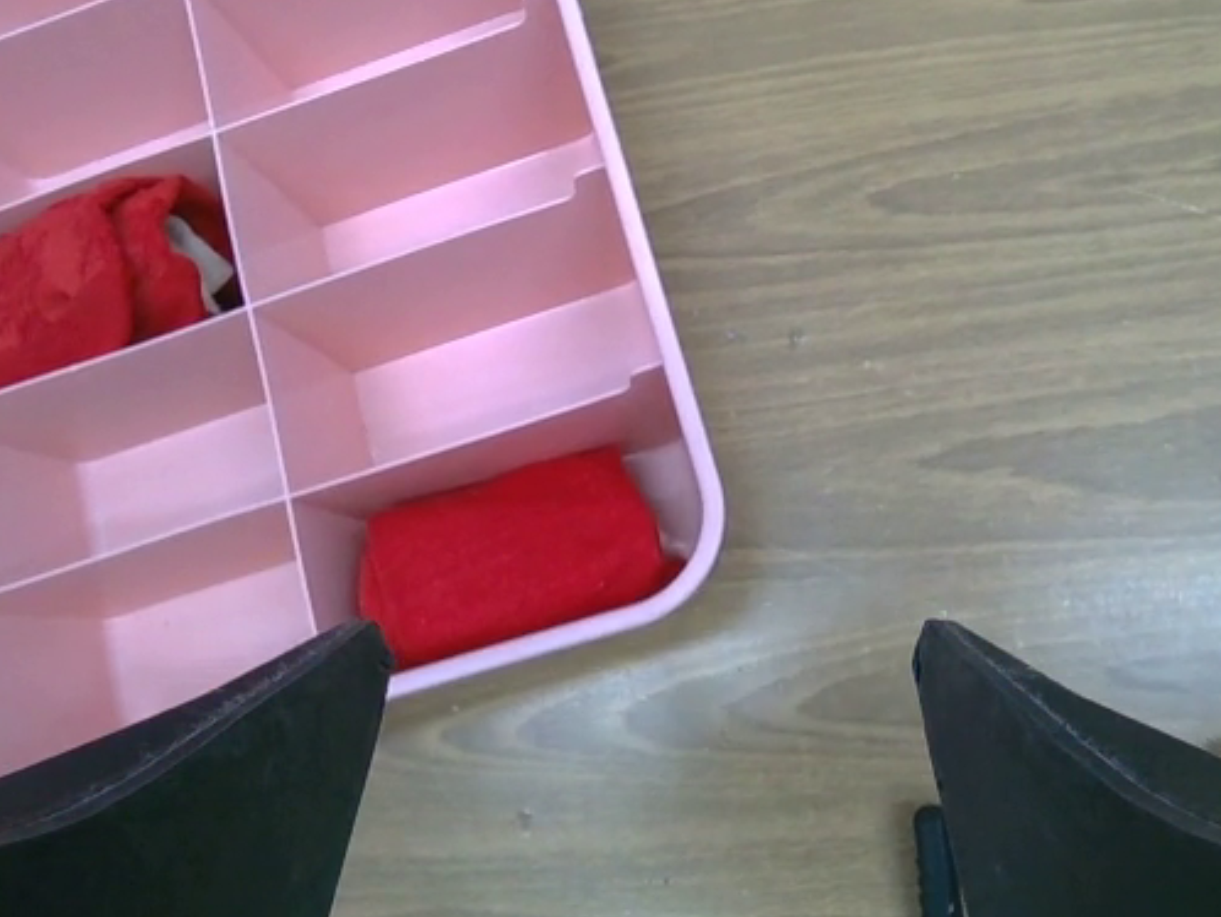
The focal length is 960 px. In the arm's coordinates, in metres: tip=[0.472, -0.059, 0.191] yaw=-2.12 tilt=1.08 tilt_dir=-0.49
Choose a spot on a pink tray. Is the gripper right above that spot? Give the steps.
Pink tray: at (131, 489)
Going straight down, the gripper lands at: (725, 685)
Offset right in the image ~ -0.216 m
Offset up in the image ~ 0.072 m
Image right, in the arm's axes = (cos(yaw), sin(yaw)) = (cos(-2.12), sin(-2.12)) = (-0.522, -0.853)
Image up, in the arm's axes = (-sin(yaw), cos(yaw)) = (0.853, -0.522)
Move = offset right * image right + offset up * image up = -0.216 * (-0.522, -0.853) + 0.072 * (0.853, -0.522) = (0.174, 0.147) m
Target = tip + move = (0.472, -0.059) + (0.174, 0.147) = (0.646, 0.088) m
Distance to move = sqrt(0.174**2 + 0.147**2) = 0.228 m
Lined up (within 0.02 m)? 0.228 >= 0.02, so no
